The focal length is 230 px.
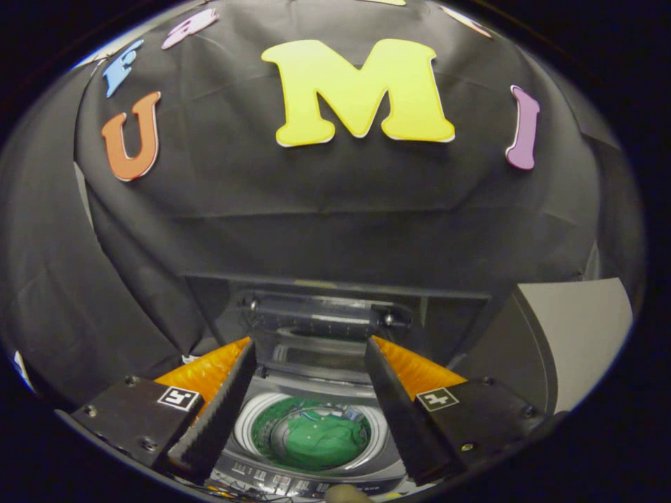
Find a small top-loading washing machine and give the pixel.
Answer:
(309, 469)

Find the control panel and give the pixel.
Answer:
(281, 482)

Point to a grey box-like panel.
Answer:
[567, 335]

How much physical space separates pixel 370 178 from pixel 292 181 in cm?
15.8

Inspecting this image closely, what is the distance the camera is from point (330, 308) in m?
0.216

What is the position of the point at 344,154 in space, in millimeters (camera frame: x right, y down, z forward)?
(20, -213, 397)

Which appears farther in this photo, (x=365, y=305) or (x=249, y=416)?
(x=249, y=416)

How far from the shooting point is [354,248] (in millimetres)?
519

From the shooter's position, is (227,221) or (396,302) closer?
(396,302)

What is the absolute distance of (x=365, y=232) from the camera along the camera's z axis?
495 millimetres

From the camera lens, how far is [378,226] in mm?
485

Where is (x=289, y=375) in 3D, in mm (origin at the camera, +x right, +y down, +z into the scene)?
(-67, 223, 296)

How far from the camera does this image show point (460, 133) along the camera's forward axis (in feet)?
1.140

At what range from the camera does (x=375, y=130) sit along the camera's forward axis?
0.363m

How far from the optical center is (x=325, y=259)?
21.22 inches

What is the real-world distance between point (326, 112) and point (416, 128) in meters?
0.175

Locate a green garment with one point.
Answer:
(324, 440)

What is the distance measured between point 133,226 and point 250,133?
1.742ft

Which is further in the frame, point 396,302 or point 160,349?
point 160,349

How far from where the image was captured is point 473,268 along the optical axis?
537mm

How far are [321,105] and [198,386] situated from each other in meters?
0.469
